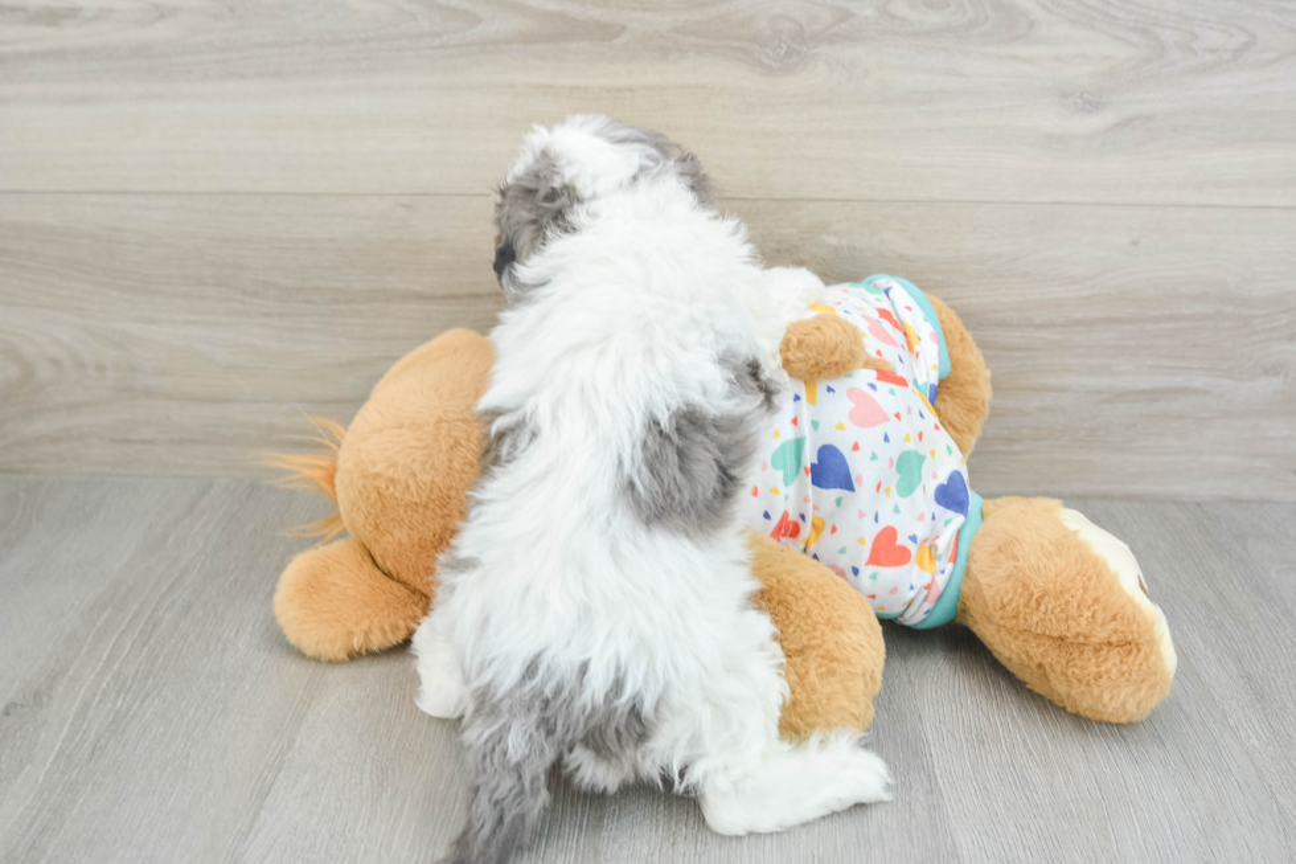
Let's figure out how wide the teddy bear located at (794,548) is. (Unit: centimetres) Roughly is fine. -> about 19 cm
